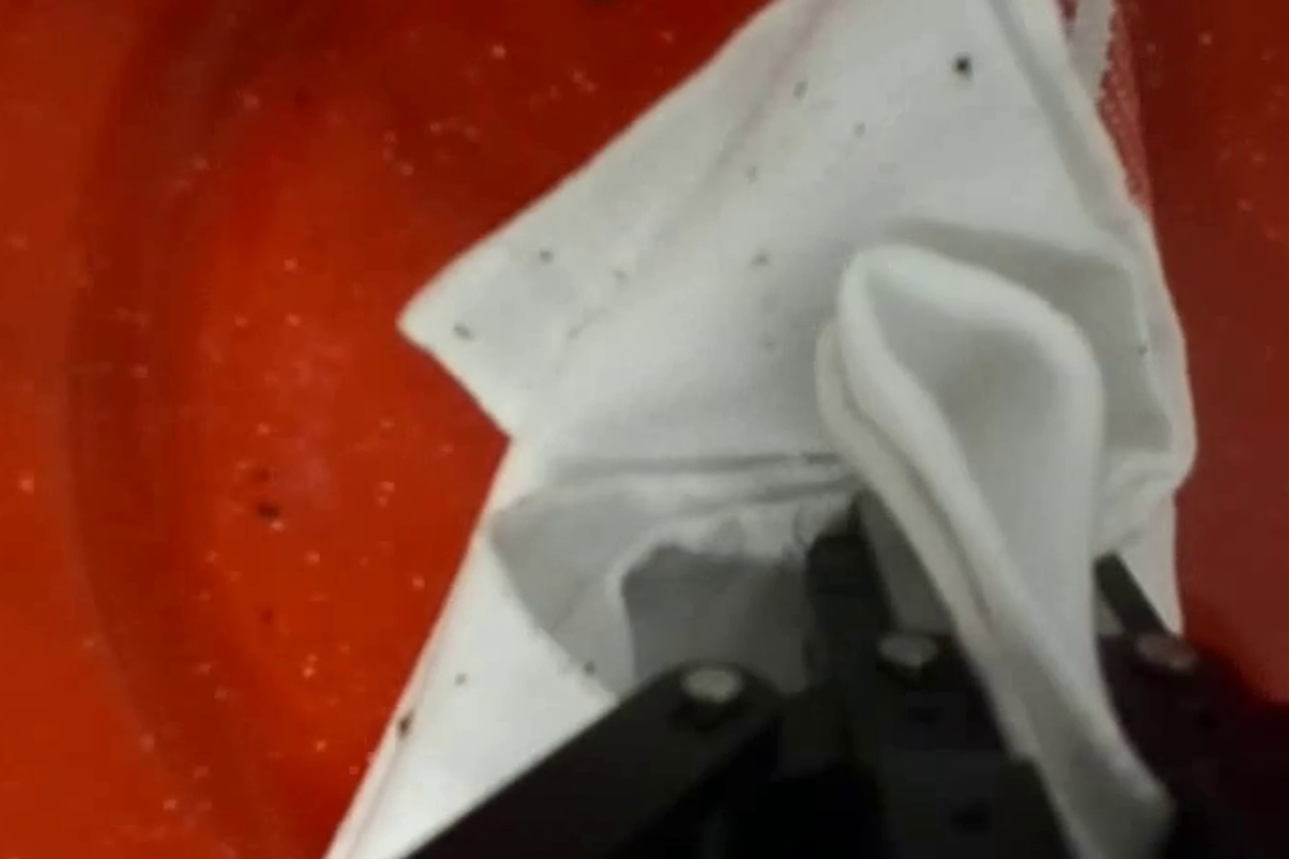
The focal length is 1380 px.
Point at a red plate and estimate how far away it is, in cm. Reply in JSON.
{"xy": [207, 19], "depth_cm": 14.7}
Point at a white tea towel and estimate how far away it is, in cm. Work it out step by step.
Location: (823, 301)
Opposite edges: (447, 367), (1181, 353)
Apparent size = √((1181 - 447)² + (367 - 353)²) = 734 px
True size ≈ 8.3 cm
Depth = focal length · true size / apparent size = 1380 · 8.3 / 734 = 15.6 cm
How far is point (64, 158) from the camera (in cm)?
14.8
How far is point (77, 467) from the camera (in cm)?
16.2
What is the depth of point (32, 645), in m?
0.17
